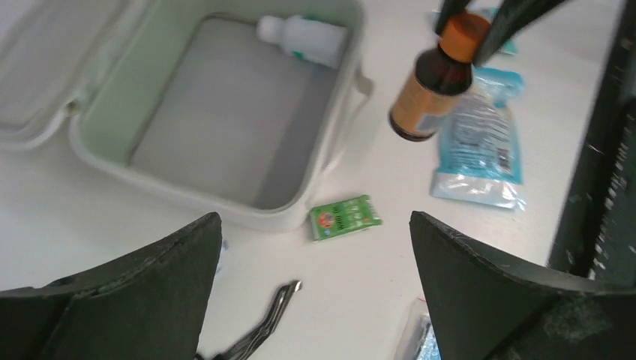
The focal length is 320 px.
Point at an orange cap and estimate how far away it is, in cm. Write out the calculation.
Position in the image: (464, 31)
Edge pixels: (446, 27), (479, 44)
Size in the image = sqrt((479 - 446)**2 + (44 - 27)**2) = 37 px
Real size ~ 2.3 cm
Depth = focal length * real size / size in the image = 320 * 2.3 / 37 = 19.9 cm
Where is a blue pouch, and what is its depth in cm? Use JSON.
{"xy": [478, 174], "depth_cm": 34.2}
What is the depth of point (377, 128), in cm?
37.3
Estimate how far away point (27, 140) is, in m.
0.280
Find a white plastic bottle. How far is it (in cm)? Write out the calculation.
Position in the image: (310, 39)
Edge pixels: (295, 56), (306, 18)
Size in the image = sqrt((306 - 295)**2 + (56 - 18)**2) = 40 px
Real size ~ 4.2 cm
Depth = focal length * real size / size in the image = 320 * 4.2 / 40 = 33.6 cm
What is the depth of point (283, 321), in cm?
31.1
